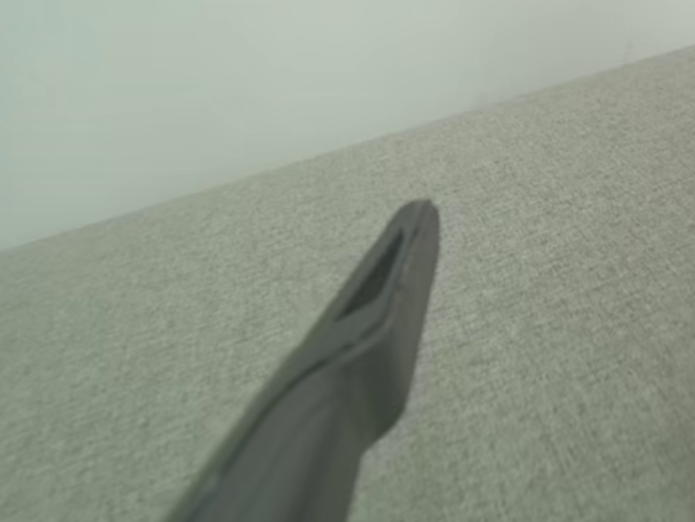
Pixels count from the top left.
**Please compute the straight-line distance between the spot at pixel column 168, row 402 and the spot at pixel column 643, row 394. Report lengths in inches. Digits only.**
4.6

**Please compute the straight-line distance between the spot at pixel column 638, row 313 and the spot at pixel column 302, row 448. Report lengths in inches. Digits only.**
4.2

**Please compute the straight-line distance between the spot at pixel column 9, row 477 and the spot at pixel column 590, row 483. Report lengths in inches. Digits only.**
5.5

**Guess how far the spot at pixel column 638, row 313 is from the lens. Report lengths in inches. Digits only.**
6.2

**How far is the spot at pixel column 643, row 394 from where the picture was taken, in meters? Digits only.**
0.139

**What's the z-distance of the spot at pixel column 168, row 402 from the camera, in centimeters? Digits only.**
19.8

